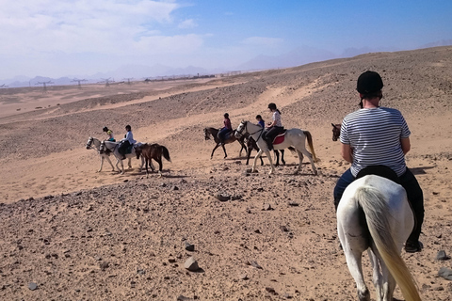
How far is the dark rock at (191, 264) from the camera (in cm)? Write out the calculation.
Endpoints: (183, 265), (198, 265)
Physical span: about 23.1 cm
Apparent span = 198 - 183 = 15 px
Focal length: about 370 px
Distance from the camera = focal length * physical span / apparent span = 370 * 23.1 / 15 = 569.8 cm
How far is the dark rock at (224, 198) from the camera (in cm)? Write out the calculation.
Endpoints: (215, 196), (230, 199)
Physical span: about 36.5 cm
Apparent span = sqrt((230 - 215)^2 + (199 - 196)^2) = 15 px
Distance from the camera = focal length * physical span / apparent span = 370 * 36.5 / 15 = 900.3 cm
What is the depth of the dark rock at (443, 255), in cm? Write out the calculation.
Endpoints: (436, 257), (450, 257)
Physical span: about 22.2 cm
Apparent span = 450 - 436 = 14 px
Distance from the camera = focal length * physical span / apparent span = 370 * 22.2 / 14 = 586.7 cm
